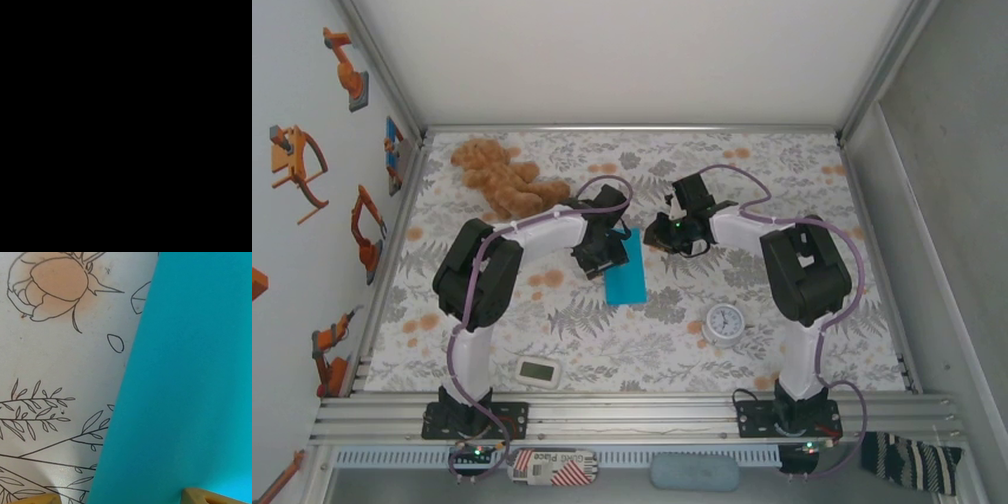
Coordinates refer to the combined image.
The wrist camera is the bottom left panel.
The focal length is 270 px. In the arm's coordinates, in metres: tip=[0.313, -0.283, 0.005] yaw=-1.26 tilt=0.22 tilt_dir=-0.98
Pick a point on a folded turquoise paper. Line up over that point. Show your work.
Folded turquoise paper: pixel (225, 374)
Going straight down, the gripper lands at: (117, 502)
Gap right in the image ≈ 0.033 m
Gap up in the image ≈ 0.044 m
Image right, in the arm's axes = (cos(yaw), sin(yaw)) = (cos(-1.26), sin(-1.26)) = (0.306, -0.952)
Image up, in the arm's axes = (-sin(yaw), cos(yaw)) = (0.952, 0.306)
Move = gap right · image right + gap up · image up = 0.033 · (0.306, -0.952) + 0.044 · (0.952, 0.306) = (0.052, -0.018) m
Goal = tip + move = (0.313, -0.283) + (0.052, -0.018) = (0.365, -0.301) m
Distance to move = √(0.052² + (-0.018)²) = 0.055 m
Lined up already (within 0.02 m)? 0.055 ≥ 0.02, so no
